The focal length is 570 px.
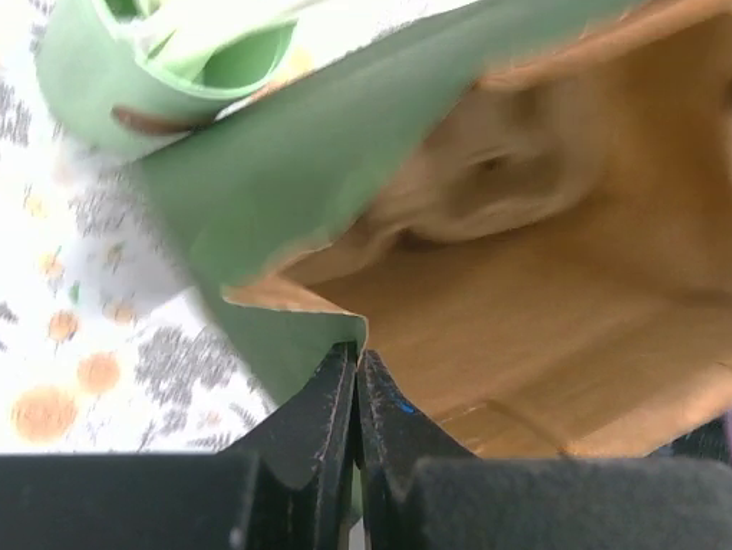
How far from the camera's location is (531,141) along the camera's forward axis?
0.298 meters

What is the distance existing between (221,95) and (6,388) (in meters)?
0.233

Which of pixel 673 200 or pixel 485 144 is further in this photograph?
pixel 485 144

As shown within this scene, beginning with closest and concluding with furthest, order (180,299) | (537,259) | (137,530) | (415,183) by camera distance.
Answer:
(137,530) → (537,259) → (415,183) → (180,299)

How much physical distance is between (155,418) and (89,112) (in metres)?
0.211

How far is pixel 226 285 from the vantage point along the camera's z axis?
17.4 cm

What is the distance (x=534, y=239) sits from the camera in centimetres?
31.2

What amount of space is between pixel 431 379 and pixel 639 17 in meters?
0.152

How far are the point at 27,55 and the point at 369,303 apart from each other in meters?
0.270

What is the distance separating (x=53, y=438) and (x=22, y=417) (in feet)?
0.080

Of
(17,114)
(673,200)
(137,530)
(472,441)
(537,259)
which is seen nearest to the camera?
(137,530)

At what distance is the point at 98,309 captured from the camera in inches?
14.86

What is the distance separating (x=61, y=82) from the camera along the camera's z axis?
0.328 meters

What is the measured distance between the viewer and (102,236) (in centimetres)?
38.0

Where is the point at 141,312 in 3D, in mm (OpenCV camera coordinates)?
(-159, 26, 395)

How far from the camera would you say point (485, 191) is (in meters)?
0.322

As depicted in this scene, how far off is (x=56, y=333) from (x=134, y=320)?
0.163 feet

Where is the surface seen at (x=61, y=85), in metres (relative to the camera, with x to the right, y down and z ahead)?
(-0.179, -0.111, 0.330)

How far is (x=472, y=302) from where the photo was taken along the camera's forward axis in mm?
289

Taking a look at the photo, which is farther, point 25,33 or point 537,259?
point 25,33

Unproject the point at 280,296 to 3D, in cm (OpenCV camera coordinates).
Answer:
(-2.4, 0.6, 15.9)

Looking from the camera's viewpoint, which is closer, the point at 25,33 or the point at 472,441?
the point at 472,441

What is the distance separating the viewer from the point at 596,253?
289 millimetres
